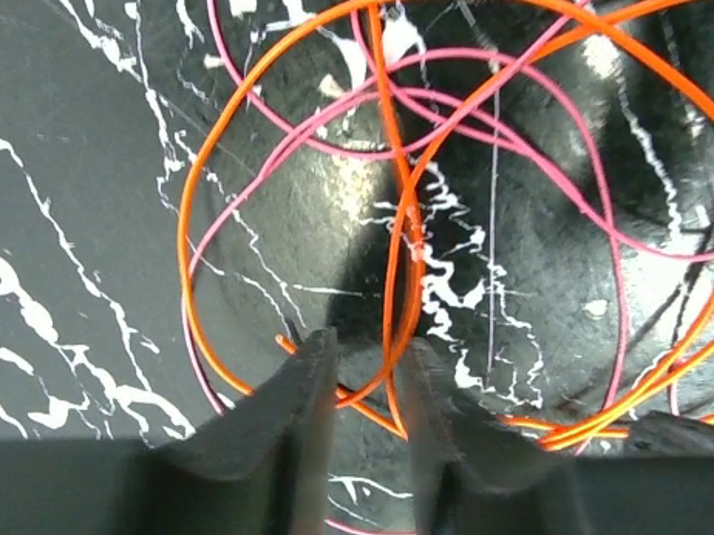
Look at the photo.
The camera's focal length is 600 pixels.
Q1. What's farther from the viewpoint: the surface at column 40, row 218 or the surface at column 685, row 132?
A1. the surface at column 40, row 218

Q2. What's farther from the viewpoint: the surface at column 2, row 40 or the surface at column 351, row 436?
A2. the surface at column 351, row 436

Q3. What's farther from the viewpoint: the surface at column 314, row 294 or the surface at column 376, row 92?
A3. the surface at column 314, row 294

Q4. If I drew a straight line from the surface at column 314, row 294 to the surface at column 685, row 132, how long would it be? Spell it out.
A4. nine centimetres

